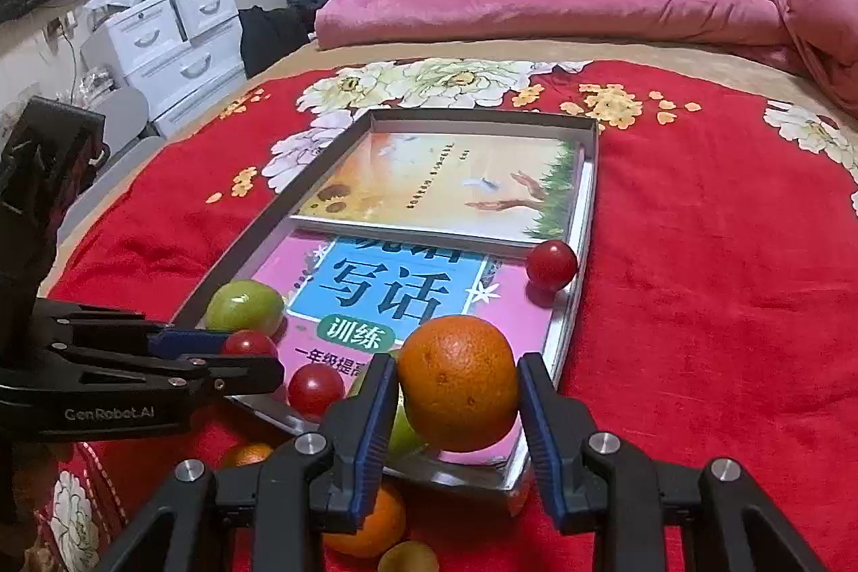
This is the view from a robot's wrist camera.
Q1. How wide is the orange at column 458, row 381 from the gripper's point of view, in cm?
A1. About 3.3cm.

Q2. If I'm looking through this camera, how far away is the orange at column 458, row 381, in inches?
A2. Roughly 4.1in from the viewpoint.

